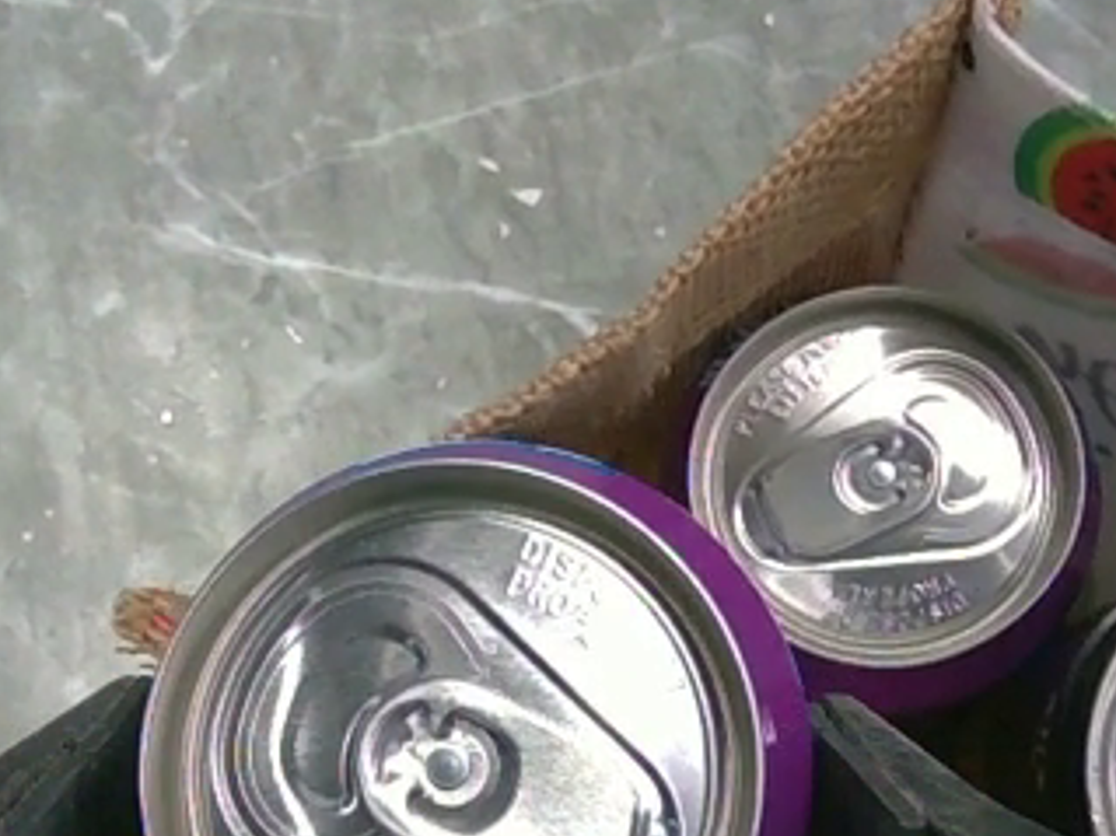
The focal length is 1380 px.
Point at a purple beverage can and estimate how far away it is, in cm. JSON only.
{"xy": [474, 785], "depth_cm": 11.8}
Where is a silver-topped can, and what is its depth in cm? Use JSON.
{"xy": [886, 452], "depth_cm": 19.0}
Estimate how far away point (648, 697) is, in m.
0.119
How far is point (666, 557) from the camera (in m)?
0.122
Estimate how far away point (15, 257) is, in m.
0.347
